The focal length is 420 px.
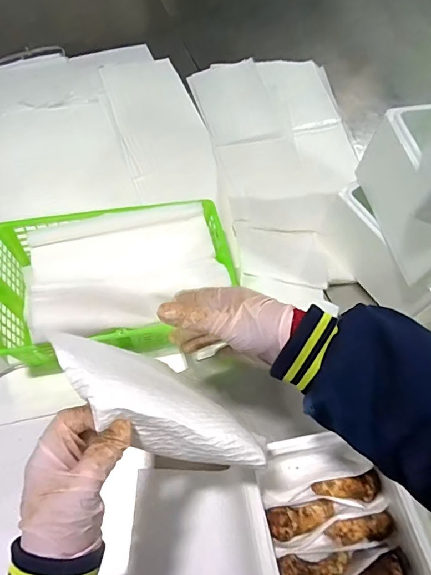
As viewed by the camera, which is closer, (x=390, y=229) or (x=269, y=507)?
(x=269, y=507)

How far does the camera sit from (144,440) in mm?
333

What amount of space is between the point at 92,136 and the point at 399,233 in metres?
0.624

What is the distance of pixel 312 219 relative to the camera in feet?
2.599

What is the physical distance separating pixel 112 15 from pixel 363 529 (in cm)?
157.4

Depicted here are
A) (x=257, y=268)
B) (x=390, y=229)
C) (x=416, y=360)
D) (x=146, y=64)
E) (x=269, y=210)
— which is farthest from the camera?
(x=146, y=64)

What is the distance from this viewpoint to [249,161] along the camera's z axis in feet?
2.824

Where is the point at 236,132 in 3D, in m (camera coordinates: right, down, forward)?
(0.044, -0.326, 0.905)

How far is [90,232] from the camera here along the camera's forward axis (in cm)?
65.1

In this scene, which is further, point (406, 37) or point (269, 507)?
point (406, 37)

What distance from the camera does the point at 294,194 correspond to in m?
0.813

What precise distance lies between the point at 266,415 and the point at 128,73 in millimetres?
837

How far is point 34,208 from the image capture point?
0.785 m

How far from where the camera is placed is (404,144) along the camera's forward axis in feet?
1.876

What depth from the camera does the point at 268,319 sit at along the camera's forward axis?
0.354 metres

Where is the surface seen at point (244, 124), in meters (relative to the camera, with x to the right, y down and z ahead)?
(0.062, -0.347, 0.916)

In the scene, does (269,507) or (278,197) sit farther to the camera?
(278,197)

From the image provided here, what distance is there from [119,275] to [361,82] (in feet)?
2.708

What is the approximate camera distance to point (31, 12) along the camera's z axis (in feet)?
4.473

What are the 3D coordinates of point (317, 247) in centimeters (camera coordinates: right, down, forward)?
(18.4, -7.2, 76.9)

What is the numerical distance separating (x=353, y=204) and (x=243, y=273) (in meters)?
0.203

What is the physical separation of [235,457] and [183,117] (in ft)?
2.594

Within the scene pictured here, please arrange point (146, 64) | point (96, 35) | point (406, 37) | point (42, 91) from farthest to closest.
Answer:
point (96, 35) → point (406, 37) → point (146, 64) → point (42, 91)
